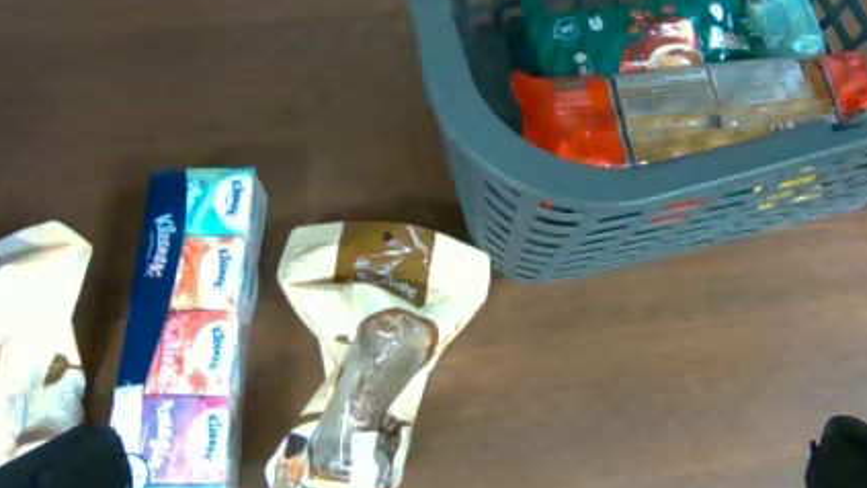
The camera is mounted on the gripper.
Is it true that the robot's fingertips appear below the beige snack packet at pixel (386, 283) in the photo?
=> Yes.
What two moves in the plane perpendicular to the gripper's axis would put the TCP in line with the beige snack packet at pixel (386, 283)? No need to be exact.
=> Left 0.07 m / down 0.17 m.
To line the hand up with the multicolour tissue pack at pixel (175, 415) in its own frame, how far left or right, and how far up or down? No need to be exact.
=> Left 0.19 m / down 0.22 m.
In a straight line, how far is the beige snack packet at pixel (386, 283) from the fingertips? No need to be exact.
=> 0.38 m.
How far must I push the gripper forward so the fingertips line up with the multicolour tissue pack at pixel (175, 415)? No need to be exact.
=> 0.25 m.
